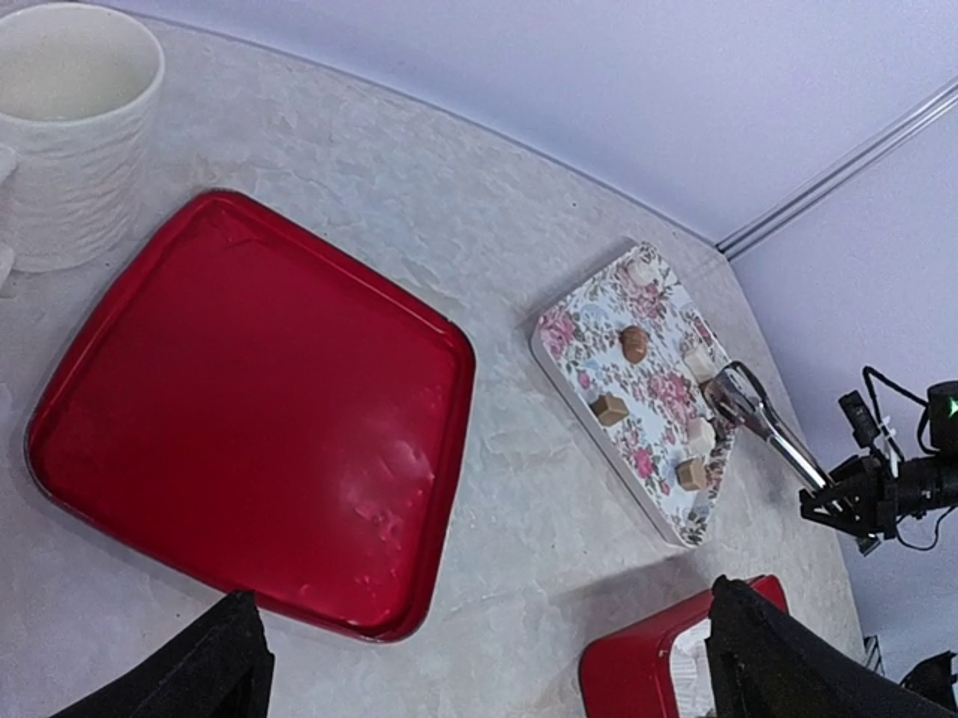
From the point of view of a person staring straight into this camera, is the white ribbed mug near (81, 66) toward their left or right?
Right
Compared with the left side of the image, does the right side show more or less of the white ribbed mug near (81, 66)?
Less
